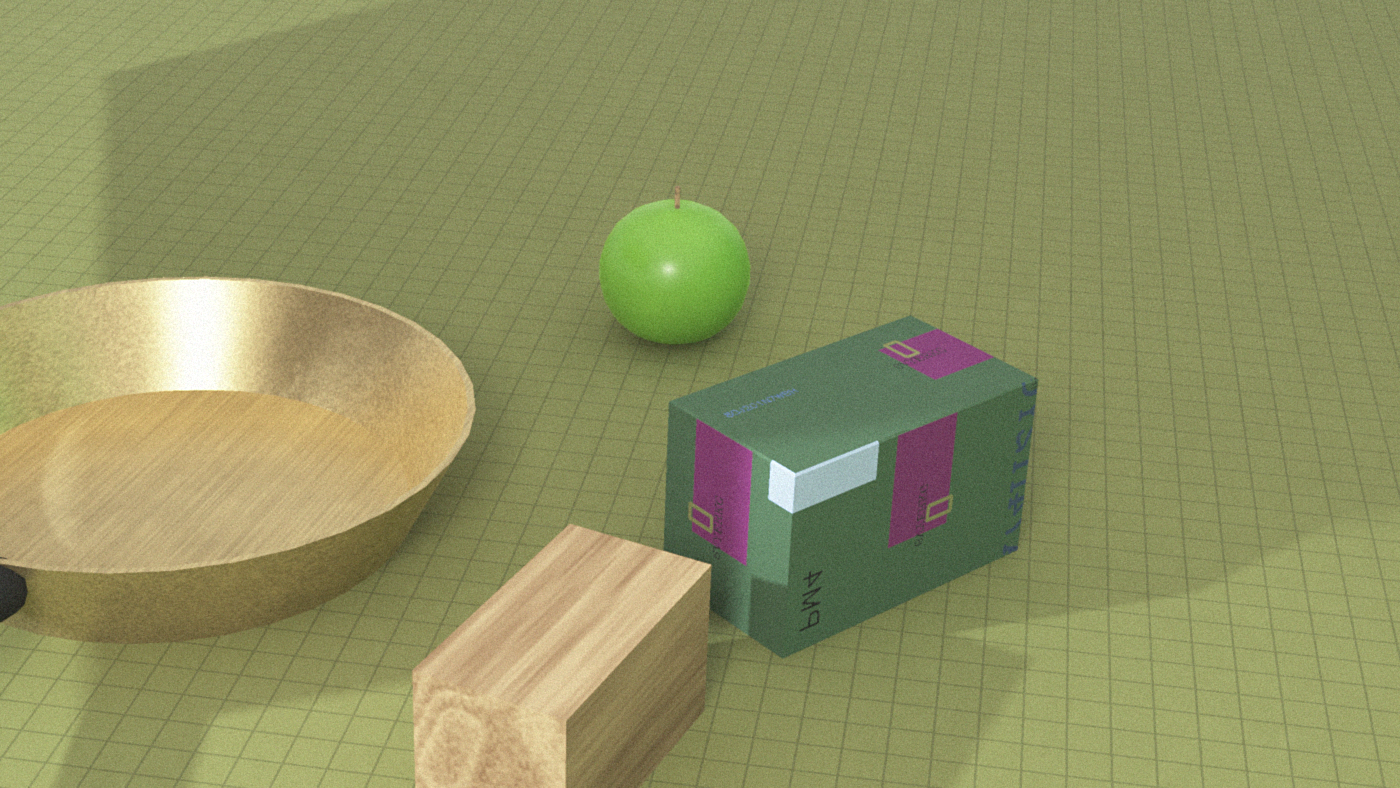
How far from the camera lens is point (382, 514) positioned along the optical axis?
2.617ft

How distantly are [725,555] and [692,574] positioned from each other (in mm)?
72

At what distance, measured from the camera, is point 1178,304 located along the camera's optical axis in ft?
3.568

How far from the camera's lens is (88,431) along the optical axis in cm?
92.6

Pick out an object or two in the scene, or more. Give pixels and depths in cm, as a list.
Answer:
- box (848,479): 78.9 cm

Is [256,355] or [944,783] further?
[256,355]

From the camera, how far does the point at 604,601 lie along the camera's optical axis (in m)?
0.725

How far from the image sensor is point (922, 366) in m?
0.846

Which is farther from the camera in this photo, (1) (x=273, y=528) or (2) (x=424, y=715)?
(1) (x=273, y=528)

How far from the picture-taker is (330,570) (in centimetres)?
80.5

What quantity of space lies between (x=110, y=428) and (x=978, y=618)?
36.9 cm

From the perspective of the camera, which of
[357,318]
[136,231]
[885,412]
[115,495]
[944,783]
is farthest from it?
[136,231]

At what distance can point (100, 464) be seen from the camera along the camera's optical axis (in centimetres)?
90.2

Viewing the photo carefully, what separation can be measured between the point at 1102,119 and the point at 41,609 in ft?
2.449

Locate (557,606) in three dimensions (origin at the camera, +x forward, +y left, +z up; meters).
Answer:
(0.722, 0.046, -0.069)

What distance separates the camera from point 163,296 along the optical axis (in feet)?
3.155

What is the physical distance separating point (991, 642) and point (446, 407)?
0.780ft

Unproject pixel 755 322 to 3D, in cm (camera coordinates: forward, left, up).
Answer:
(105.1, -2.6, 3.4)
